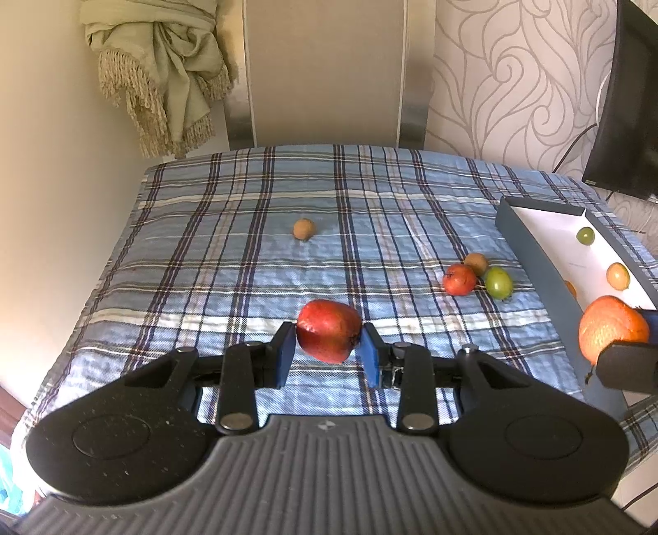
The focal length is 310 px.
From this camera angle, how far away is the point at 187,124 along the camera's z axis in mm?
449

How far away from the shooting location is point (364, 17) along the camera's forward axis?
0.412 meters

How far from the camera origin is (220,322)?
252 mm

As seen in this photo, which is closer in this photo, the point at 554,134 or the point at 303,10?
the point at 303,10

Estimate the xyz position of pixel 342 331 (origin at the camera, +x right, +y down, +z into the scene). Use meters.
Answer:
(0.007, 0.034, 0.140)

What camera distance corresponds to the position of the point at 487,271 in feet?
0.966

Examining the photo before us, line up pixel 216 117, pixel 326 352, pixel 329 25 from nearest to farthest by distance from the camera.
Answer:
1. pixel 326 352
2. pixel 329 25
3. pixel 216 117

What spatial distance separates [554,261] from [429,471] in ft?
1.209

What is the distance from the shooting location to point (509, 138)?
589mm

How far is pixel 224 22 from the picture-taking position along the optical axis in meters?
0.402

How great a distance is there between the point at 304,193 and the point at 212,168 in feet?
0.517

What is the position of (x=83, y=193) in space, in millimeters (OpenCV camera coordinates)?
(-360, -95, 338)

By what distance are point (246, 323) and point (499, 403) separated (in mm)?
222

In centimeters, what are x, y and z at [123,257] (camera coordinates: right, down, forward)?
(-26.4, -0.2, 33.2)

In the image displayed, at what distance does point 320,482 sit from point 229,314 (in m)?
0.232

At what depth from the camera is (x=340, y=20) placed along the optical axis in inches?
16.47

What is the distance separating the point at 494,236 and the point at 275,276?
269mm

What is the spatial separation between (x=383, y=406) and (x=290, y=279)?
0.150 meters

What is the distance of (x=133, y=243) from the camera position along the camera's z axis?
13.65 inches

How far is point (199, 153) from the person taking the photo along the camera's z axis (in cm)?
53.1

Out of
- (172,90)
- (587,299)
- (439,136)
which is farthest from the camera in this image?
(439,136)

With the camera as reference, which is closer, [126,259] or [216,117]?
[126,259]

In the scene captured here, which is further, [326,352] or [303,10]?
[303,10]
